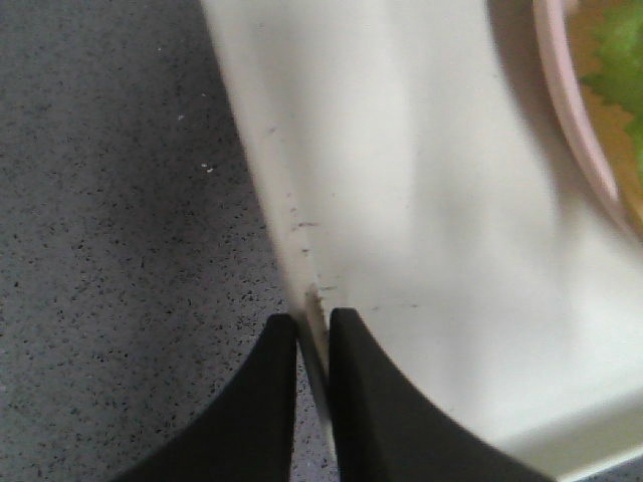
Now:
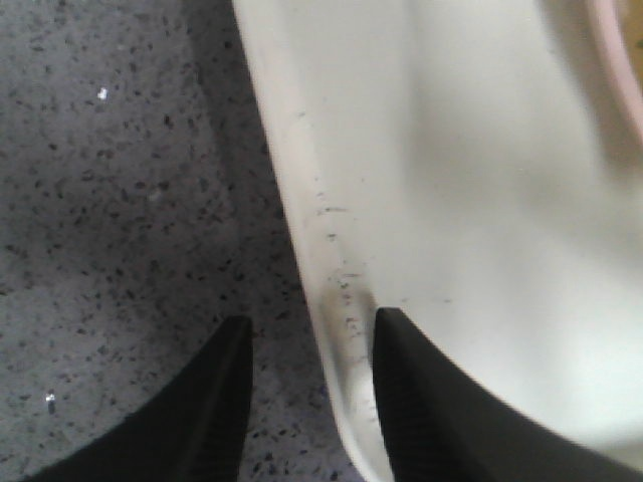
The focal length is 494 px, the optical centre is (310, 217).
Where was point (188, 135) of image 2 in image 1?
[228, 146]
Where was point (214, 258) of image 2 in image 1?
[233, 199]
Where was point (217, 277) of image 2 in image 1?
[233, 207]
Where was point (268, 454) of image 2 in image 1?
[248, 291]
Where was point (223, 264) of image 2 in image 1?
[237, 202]
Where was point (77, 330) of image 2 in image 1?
[163, 227]
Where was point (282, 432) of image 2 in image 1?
[256, 281]
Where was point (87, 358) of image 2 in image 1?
[166, 241]
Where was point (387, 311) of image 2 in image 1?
on the gripper
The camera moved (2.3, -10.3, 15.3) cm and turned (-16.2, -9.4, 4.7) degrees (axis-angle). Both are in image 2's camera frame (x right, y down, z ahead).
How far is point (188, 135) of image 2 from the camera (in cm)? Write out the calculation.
Same point in image 1: (228, 146)
Lens distortion: small
Corrected for the turn = (228, 146) rotated by (16.2, 9.4, -4.7) degrees = (295, 0)
Shift in y = 0 - 135 = -135 px
Pixels from centre = 0 - 217 = -217 px
Depth = (focal length × move down - pixels from centre × move ahead) / shift = (494 × (-10.3) - (-217) × 15.3) / (-135) = (-5088.2 - (-3320.1)) / (-135) = -1768.1 / (-135) = 13.1 cm
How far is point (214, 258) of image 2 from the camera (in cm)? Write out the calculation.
Same point in image 1: (233, 199)
Lens distortion: small
Corrected for the turn = (233, 199) rotated by (16.2, 9.4, -4.7) degrees = (306, 58)
Shift in y = 58 - 258 = -200 px
Pixels from centre = 58 - 217 = -159 px
Depth = (focal length × move down - pixels from centre × move ahead) / shift = (494 × (-10.3) - (-159) × 15.3) / (-200) = (-5088.2 - (-2432.7)) / (-200) = -2655.5 / (-200) = 13.3 cm
